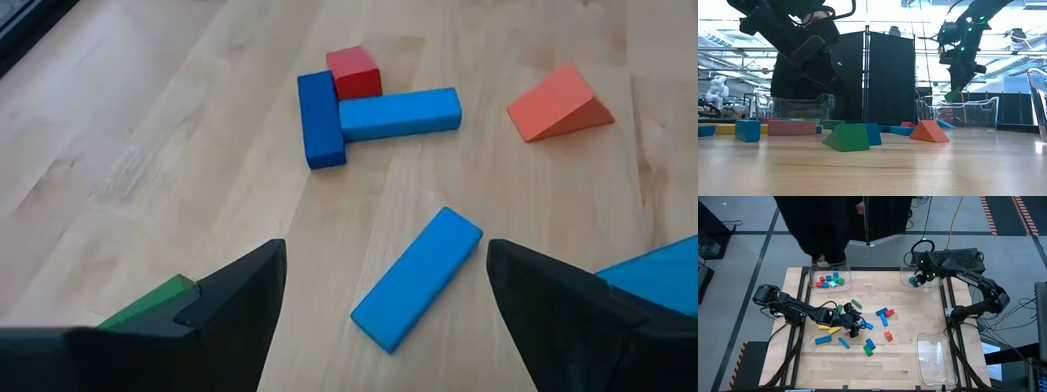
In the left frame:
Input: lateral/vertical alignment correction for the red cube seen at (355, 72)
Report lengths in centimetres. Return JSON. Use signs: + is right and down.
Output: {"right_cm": -0.8, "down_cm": -5.5}
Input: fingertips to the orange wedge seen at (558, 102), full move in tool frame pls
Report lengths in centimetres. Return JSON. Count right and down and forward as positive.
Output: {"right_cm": 11.2, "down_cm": -3.8, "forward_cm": 11.8}
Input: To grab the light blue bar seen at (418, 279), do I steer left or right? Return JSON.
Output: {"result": "right"}
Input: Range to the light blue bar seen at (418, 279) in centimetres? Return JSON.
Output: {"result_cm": 17.1}
